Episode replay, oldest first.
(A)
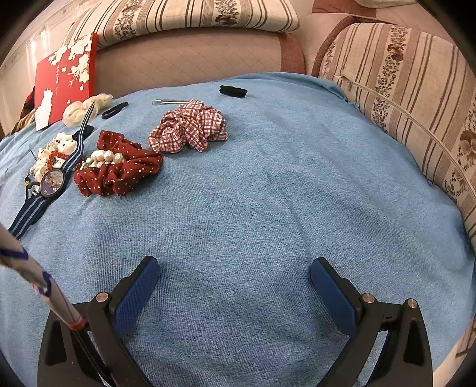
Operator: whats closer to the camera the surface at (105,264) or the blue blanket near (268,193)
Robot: The surface at (105,264).
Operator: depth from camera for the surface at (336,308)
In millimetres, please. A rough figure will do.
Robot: Around 66 millimetres.
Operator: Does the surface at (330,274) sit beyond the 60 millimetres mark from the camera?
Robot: Yes.
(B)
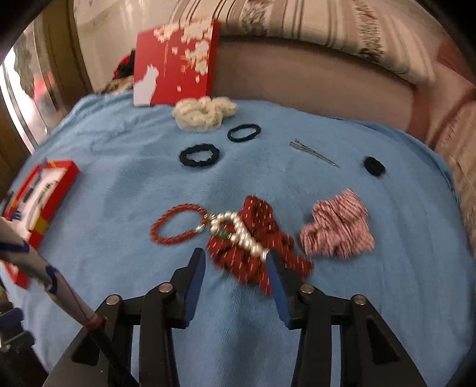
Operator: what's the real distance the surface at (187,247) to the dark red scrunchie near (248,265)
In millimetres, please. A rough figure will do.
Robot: Around 70 millimetres.
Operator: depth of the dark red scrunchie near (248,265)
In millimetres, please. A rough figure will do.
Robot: Around 153 millimetres.
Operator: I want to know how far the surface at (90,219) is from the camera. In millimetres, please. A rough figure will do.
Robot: Around 202 millimetres.
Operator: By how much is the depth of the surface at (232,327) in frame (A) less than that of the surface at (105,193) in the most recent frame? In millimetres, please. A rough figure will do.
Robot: 145 millimetres.
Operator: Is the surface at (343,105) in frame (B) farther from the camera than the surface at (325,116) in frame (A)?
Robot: Yes.
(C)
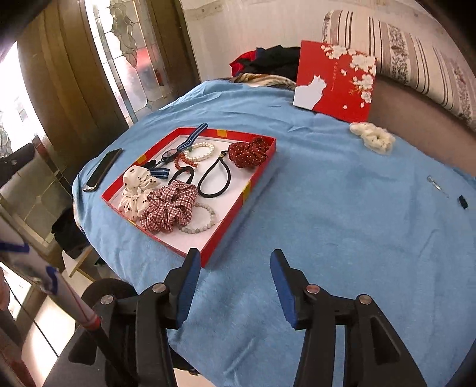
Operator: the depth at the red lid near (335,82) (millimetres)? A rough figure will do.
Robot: Around 372 millimetres.
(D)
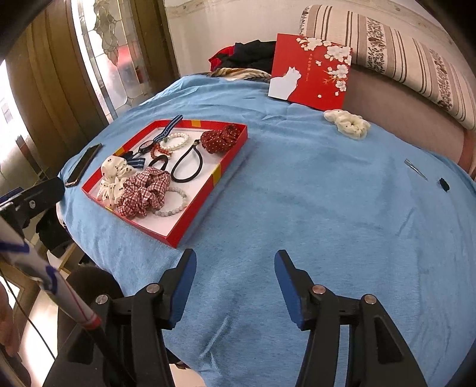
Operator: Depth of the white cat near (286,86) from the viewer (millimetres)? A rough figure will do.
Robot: Around 455 millimetres.
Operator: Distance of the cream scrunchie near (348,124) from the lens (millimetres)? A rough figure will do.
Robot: Around 347 millimetres.
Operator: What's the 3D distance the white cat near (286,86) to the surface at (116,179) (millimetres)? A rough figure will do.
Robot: Around 516 millimetres.
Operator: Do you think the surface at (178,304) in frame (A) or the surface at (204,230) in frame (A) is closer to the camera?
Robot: The surface at (178,304) in frame (A).
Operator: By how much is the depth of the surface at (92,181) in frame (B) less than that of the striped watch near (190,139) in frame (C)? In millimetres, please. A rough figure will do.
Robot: 152 millimetres.
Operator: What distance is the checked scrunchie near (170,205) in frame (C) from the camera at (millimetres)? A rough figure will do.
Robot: Around 233 millimetres.
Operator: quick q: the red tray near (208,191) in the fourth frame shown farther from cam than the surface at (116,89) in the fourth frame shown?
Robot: No.
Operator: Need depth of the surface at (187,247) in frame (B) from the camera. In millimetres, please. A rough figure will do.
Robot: Around 184 millimetres.
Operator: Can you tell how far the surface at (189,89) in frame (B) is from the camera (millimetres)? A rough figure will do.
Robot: Around 355 millimetres.
